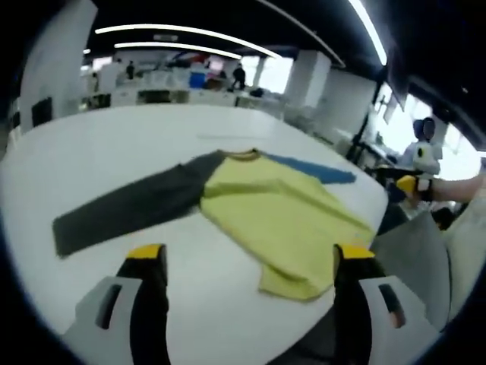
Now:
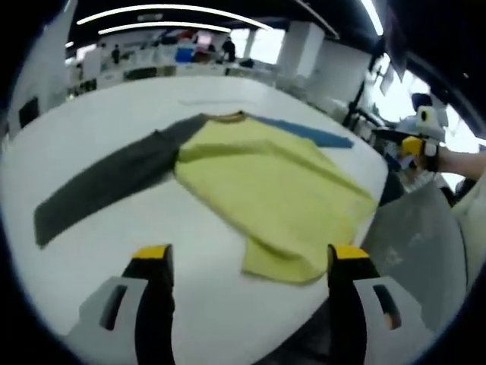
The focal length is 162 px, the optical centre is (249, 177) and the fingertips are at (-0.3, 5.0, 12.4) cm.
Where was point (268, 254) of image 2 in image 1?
[280, 277]
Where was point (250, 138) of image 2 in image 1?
[263, 177]
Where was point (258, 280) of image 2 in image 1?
[271, 297]
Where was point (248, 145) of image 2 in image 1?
[262, 184]
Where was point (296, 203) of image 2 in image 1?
[303, 236]
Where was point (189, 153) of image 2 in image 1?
[212, 191]
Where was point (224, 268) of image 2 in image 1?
[242, 287]
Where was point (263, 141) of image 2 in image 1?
[275, 180]
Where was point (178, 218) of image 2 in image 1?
[205, 247]
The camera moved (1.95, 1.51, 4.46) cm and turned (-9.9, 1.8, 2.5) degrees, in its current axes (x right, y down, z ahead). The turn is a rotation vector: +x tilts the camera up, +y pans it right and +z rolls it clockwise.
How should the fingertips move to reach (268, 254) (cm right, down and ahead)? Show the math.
Match in image 1: (280, 277)
Lens distortion: too large to triangulate
Estimated depth ≈ 16.3 cm
Right of the camera ≈ 2.1 cm
Down from the camera ≈ 8.5 cm
From the fingertips = (right, down, depth) − fingertips = (2.1, 8.5, 16.3) − (-0.3, 5.0, 12.4) = (2.4, 3.5, 3.9) cm
Between the fingers? no
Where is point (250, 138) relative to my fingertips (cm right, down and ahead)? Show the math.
Match in image 1: (263, 177)
Lens distortion: too large to triangulate
Estimated depth ≈ 34.1 cm
Right of the camera = (x − centre x) × depth ÷ focal length = (250 − 249) × 34.1 ÷ 162 = 0.2 cm
Down from the camera = (y − centre y) × depth ÷ focal length = (138 − 177) × 34.1 ÷ 162 = -8.2 cm
From the fingertips = (right, down, depth) − fingertips = (0.2, -8.2, 34.1) − (-0.3, 5.0, 12.4) = (0.5, -13.2, 21.7) cm
Between the fingers? no
